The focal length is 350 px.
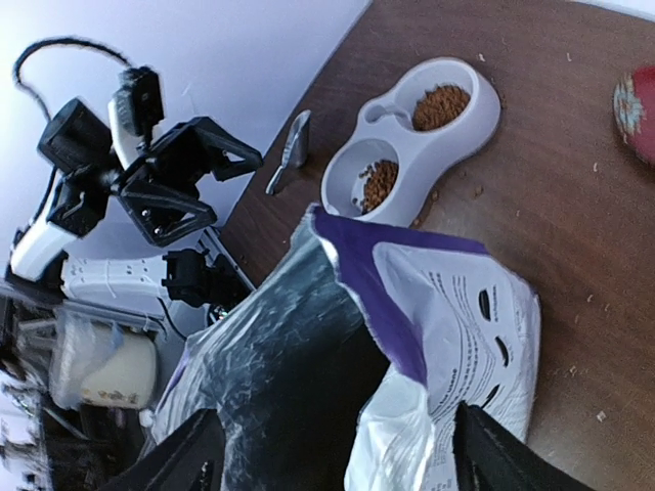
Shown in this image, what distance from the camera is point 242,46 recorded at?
620 millimetres

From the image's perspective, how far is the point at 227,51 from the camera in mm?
609

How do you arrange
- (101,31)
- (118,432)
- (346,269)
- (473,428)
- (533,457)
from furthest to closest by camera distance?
(118,432)
(101,31)
(346,269)
(473,428)
(533,457)

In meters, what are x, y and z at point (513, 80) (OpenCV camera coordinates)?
(0.257, -0.231, 0.409)

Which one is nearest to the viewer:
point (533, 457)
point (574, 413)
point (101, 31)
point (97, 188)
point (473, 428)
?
point (533, 457)

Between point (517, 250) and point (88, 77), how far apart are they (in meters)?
0.74

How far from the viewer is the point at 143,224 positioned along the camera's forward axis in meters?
0.26

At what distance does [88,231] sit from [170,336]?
20.00 inches

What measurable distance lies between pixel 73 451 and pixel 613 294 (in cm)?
416.3

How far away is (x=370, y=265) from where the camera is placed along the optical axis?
125mm

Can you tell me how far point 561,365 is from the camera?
290 millimetres

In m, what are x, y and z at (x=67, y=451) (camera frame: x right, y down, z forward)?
(-2.678, 2.105, 2.335)

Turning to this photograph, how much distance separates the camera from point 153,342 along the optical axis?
0.82 m

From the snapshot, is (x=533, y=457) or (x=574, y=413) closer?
(x=533, y=457)

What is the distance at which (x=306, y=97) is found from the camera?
70.0cm

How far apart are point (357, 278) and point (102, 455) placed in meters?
4.14

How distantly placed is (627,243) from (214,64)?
0.73 metres

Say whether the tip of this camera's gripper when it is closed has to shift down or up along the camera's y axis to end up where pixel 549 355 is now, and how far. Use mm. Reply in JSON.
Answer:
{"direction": "down", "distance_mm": 63}

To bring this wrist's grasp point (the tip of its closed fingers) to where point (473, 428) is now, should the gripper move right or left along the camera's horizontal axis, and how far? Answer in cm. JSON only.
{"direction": "right", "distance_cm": 3.9}

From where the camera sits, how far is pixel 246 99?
681mm

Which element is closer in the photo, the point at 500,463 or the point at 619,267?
the point at 500,463

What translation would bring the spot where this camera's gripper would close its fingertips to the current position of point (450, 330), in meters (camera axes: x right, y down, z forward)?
(0.049, -0.017, 0.048)

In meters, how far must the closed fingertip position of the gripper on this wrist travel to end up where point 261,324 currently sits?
0.07

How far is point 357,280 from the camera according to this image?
112mm

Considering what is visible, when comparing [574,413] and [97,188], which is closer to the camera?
[574,413]

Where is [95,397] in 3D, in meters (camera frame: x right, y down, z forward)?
(-0.564, 0.368, 0.637)

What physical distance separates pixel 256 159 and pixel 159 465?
0.838ft
